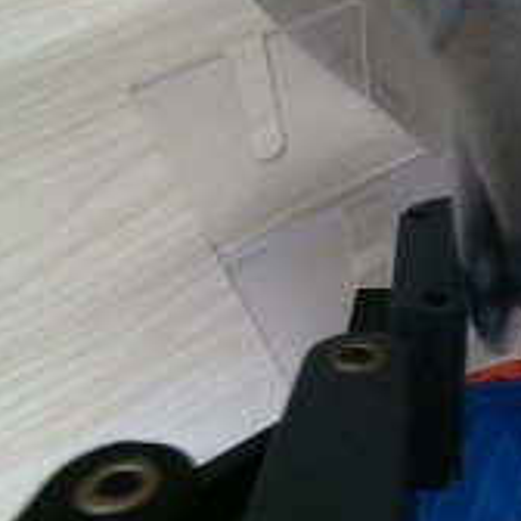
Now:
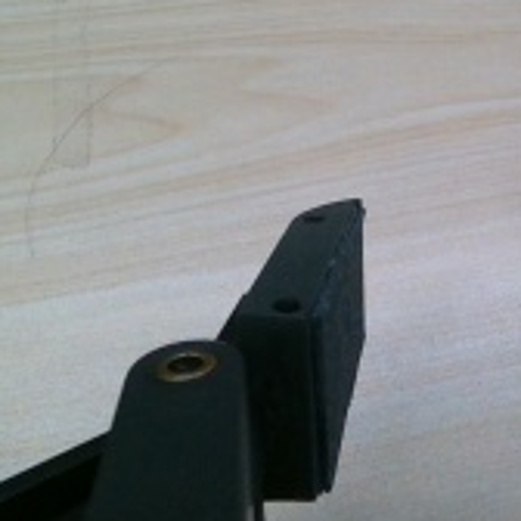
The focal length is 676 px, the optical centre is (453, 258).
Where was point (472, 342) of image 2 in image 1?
out of view
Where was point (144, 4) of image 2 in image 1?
out of view
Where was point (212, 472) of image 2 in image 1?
on the gripper
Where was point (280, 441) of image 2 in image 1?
on the gripper
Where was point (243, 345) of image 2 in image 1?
on the gripper
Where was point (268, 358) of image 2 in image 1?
on the gripper
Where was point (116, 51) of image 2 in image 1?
out of view
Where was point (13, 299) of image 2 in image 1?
out of view
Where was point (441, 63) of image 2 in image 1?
out of view
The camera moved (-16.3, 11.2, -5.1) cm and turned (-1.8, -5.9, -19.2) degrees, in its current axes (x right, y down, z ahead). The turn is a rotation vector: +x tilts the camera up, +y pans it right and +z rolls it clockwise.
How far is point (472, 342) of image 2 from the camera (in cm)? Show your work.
Match in image 1: out of view, so can't triangulate
Estimated depth ~ 15.6 cm
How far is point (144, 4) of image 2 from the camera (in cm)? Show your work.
Match in image 1: out of view, so can't triangulate
Estimated depth ~ 21.2 cm
